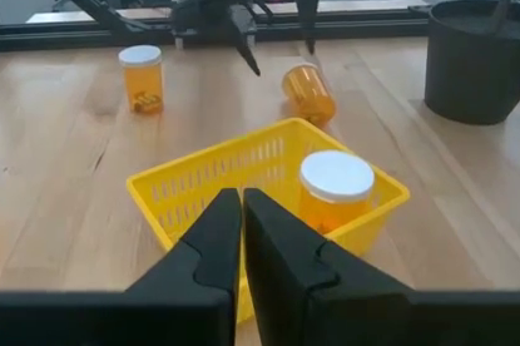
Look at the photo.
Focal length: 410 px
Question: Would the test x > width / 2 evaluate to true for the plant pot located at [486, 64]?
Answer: Yes

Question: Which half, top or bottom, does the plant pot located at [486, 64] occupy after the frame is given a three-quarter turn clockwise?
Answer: Top

